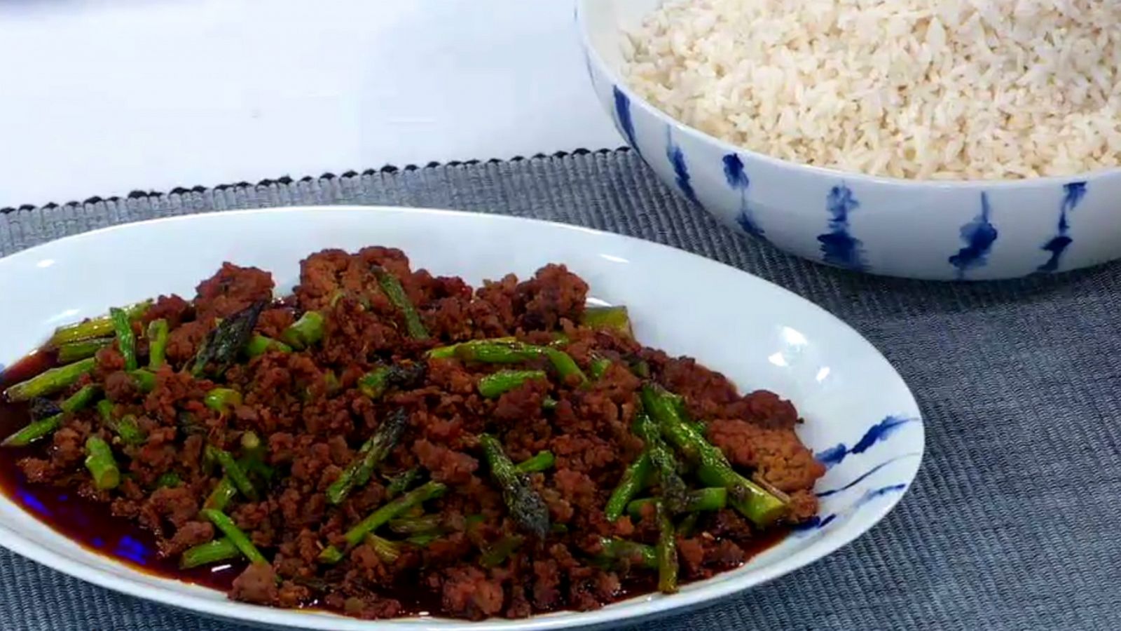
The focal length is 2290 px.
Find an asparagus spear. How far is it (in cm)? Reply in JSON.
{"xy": [511, 355], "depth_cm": 81.3}
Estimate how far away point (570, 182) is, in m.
1.031
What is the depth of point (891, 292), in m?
0.957
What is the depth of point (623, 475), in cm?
77.9
